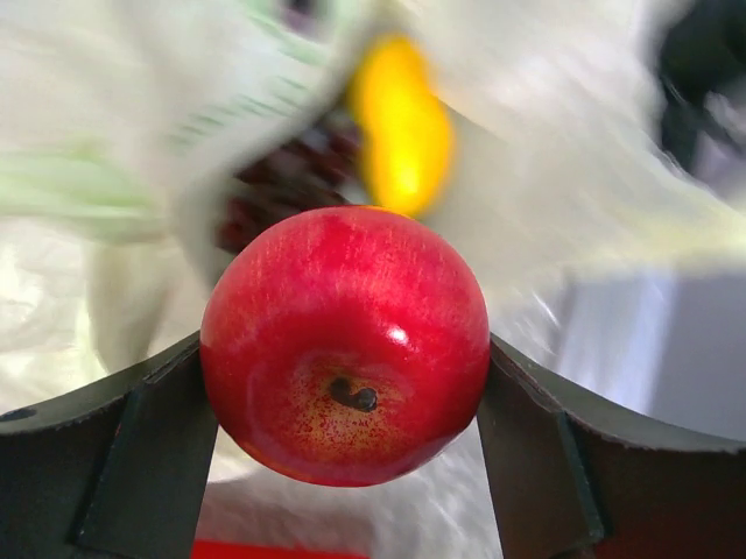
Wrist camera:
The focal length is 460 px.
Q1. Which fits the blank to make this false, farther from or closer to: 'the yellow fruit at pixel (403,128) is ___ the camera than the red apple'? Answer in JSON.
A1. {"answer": "closer to"}

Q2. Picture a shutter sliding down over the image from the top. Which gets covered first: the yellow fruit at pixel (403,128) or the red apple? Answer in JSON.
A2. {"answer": "the yellow fruit"}

